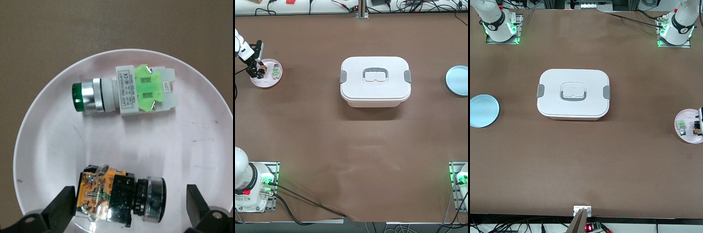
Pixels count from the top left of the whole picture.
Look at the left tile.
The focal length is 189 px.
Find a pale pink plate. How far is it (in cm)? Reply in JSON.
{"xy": [205, 145], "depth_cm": 17.8}
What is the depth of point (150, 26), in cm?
17.8
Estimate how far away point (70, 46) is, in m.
0.17
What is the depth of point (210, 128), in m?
0.18
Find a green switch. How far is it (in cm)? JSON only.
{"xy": [124, 91], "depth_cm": 14.4}
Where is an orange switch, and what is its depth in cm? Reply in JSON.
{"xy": [120, 194], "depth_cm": 14.0}
